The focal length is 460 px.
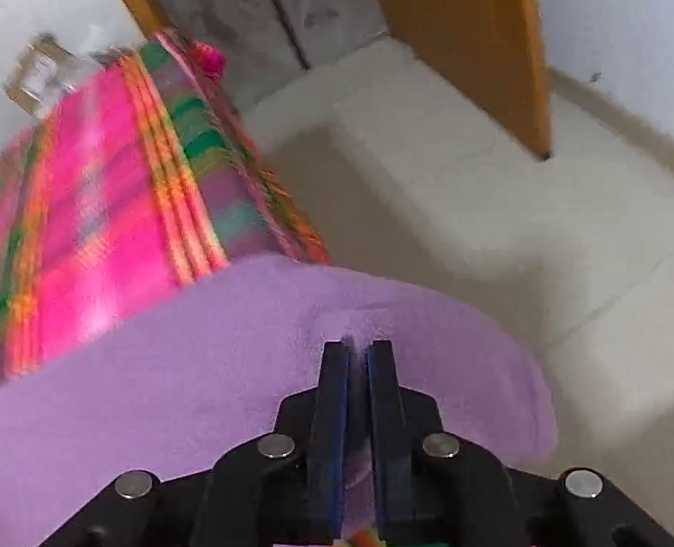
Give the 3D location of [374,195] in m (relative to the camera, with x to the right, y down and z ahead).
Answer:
(0.099, -0.207, 1.213)

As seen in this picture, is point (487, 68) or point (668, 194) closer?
point (668, 194)

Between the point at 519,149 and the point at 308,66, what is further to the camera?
the point at 308,66

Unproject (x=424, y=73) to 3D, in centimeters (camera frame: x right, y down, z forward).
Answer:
(29.9, -68.8, 146.2)

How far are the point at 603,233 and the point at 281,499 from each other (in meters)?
1.024

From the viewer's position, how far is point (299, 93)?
1.665 metres

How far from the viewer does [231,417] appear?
144 millimetres

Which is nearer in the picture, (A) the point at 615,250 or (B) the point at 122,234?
(B) the point at 122,234

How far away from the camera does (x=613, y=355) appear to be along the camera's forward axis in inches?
29.80

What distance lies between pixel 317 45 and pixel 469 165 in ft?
3.267

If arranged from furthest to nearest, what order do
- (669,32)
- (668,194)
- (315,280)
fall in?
(668,194), (669,32), (315,280)

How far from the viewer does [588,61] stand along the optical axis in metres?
0.988

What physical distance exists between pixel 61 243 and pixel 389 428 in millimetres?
282

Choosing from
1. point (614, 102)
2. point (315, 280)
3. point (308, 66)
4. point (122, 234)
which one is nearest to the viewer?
point (315, 280)

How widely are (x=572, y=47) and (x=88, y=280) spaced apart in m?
1.252

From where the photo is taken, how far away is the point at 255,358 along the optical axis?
0.147 m

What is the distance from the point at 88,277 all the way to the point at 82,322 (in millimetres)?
32

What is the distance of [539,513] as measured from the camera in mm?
65

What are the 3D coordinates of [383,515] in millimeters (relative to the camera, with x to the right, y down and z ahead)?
(7, 42, 71)

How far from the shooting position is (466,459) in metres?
0.076

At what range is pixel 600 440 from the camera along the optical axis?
0.686 meters

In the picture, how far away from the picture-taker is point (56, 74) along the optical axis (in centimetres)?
104.5
